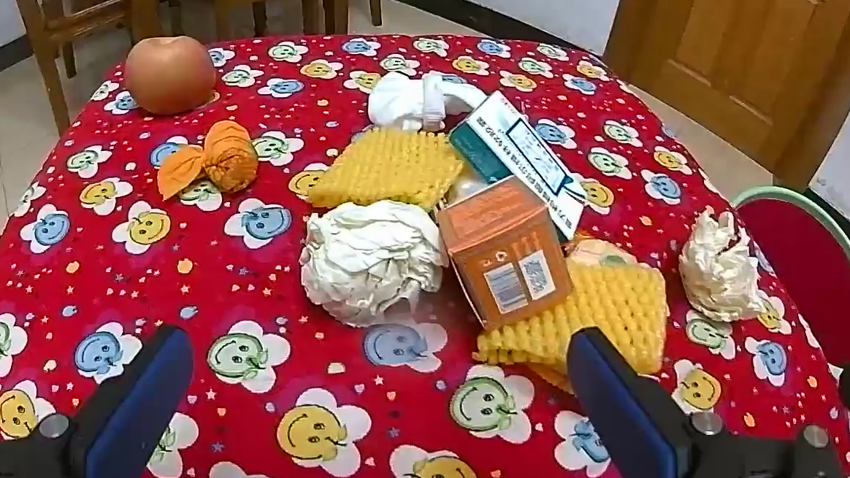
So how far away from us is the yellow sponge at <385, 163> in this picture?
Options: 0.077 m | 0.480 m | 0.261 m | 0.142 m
0.261 m
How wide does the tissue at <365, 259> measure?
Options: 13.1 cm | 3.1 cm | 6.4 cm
6.4 cm
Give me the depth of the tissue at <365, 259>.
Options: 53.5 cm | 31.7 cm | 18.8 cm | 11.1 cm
18.8 cm
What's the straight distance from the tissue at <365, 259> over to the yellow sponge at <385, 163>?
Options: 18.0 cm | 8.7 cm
8.7 cm
